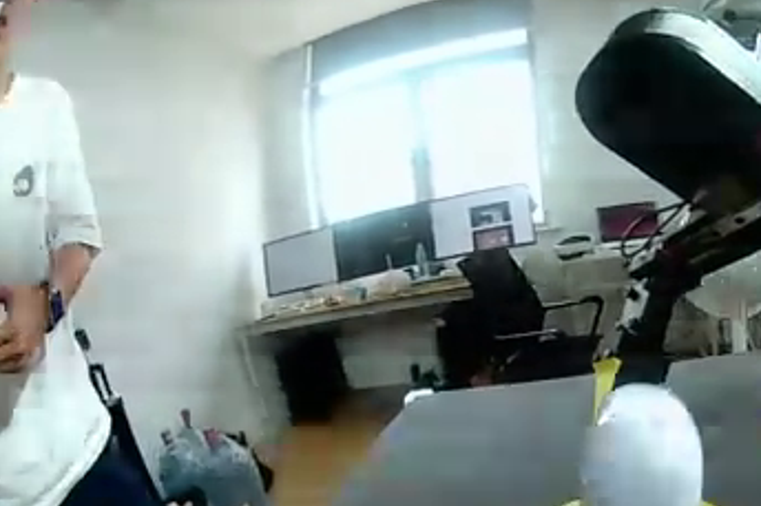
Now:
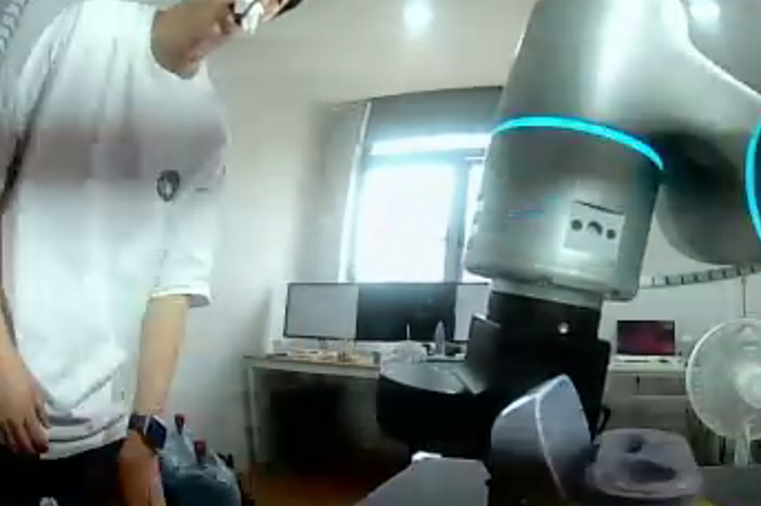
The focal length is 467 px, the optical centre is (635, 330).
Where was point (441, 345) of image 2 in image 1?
[424, 266]
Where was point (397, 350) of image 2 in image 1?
[381, 281]
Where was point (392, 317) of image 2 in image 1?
[371, 250]
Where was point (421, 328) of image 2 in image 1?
[401, 254]
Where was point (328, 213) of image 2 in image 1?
[288, 163]
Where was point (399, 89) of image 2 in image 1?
[335, 26]
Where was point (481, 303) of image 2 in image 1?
[458, 217]
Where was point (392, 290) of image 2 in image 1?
[366, 223]
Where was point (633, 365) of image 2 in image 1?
[618, 252]
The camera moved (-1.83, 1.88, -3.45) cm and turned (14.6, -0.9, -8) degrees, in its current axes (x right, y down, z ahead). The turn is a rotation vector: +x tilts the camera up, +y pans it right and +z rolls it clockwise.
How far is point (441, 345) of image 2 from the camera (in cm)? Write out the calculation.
Match in image 1: (424, 266)
Lens distortion: too large to triangulate
Estimated depth: about 228.5 cm
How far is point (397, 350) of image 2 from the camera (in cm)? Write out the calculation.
Match in image 1: (381, 281)
Lens distortion: too large to triangulate
Estimated depth: about 212.2 cm
